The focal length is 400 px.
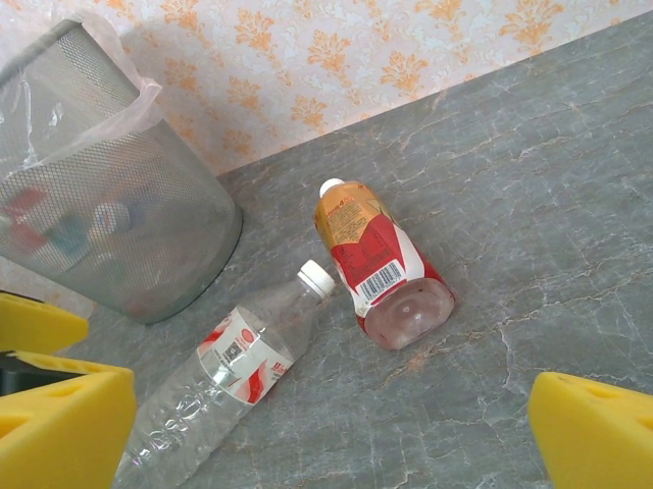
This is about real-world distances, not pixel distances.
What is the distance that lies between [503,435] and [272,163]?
477mm

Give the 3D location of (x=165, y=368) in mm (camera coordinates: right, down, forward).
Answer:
(-180, 139, 432)

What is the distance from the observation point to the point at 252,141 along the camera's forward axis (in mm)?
623

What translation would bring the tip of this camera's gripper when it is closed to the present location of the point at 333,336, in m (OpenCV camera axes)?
(0.002, 0.046, 0.244)

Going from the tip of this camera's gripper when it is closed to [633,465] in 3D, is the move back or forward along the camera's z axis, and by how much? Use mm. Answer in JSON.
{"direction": "back", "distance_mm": 30}

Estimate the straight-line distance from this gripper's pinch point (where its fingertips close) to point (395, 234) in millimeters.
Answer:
203

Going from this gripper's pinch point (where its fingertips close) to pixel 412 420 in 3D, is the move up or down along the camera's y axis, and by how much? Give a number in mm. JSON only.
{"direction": "down", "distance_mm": 82}

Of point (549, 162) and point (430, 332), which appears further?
point (549, 162)

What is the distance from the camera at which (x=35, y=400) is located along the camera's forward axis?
0.075m

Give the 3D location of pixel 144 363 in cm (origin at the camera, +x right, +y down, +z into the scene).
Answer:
(-21.6, 14.2, 45.9)

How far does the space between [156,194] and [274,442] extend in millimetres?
274

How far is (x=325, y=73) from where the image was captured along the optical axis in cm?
50.8

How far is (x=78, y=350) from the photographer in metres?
0.564

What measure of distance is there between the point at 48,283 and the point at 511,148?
70.1cm

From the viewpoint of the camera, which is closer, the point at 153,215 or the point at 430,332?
the point at 430,332

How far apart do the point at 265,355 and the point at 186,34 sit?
0.430 m

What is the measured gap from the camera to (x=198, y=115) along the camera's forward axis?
608mm

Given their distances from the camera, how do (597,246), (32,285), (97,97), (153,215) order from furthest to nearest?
1. (32,285)
2. (153,215)
3. (97,97)
4. (597,246)

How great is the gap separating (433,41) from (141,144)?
335mm

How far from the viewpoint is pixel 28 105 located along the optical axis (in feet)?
1.008

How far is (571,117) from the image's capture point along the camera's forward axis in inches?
13.65

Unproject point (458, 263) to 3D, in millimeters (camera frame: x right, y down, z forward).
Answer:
(102, 18, 317)

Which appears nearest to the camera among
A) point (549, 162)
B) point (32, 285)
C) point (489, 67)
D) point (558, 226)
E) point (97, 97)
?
point (558, 226)

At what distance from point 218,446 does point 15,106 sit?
314 millimetres

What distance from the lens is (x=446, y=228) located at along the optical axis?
0.345m

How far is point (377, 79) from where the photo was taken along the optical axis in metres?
0.498

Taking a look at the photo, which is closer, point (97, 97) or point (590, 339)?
point (590, 339)
